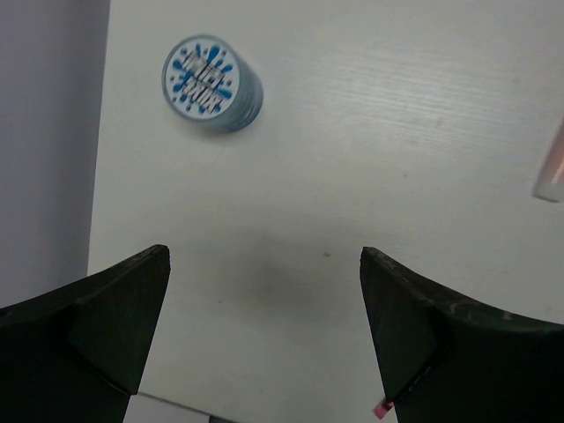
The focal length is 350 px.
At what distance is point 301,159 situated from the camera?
0.320 m

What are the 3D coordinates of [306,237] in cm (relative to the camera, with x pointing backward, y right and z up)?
(-33.0, 2.9, -2.2)

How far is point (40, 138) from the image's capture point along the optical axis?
0.332 m

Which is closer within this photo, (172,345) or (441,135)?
(441,135)

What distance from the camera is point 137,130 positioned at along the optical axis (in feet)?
1.133

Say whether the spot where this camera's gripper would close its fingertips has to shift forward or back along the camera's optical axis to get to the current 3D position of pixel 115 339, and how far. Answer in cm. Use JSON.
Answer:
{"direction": "back", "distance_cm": 4.9}

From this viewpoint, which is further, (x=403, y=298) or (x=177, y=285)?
(x=177, y=285)

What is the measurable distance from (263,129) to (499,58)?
0.204 m

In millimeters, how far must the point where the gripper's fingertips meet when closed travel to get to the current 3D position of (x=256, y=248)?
193

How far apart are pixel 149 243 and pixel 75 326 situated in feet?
0.961

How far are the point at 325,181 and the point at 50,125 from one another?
0.275 m

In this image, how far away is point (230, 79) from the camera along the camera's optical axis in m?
0.252

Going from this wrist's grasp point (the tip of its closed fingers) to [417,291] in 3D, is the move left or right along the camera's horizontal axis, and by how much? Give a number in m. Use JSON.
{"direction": "right", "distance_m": 0.043}

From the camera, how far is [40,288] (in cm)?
37.2

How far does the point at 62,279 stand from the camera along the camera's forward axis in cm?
39.6

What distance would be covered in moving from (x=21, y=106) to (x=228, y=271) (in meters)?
0.243

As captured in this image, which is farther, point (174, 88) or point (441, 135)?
point (441, 135)

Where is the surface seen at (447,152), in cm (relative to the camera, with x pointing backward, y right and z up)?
(-29.7, 14.8, 5.3)

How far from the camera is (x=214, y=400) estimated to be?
0.376 metres

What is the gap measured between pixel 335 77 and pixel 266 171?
0.339 ft

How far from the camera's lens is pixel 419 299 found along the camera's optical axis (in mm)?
87

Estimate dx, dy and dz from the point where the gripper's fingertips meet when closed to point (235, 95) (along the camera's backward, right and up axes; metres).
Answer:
(-0.104, -0.024, 0.104)

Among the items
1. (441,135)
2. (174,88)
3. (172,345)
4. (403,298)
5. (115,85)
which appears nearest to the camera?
(403,298)

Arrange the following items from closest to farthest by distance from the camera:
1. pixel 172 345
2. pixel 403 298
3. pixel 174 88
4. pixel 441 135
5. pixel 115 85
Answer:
pixel 403 298 → pixel 174 88 → pixel 441 135 → pixel 115 85 → pixel 172 345

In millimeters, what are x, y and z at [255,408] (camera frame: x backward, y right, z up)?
(-368, -22, -207)

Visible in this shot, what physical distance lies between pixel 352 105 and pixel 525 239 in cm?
19.0

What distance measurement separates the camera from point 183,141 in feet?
1.110
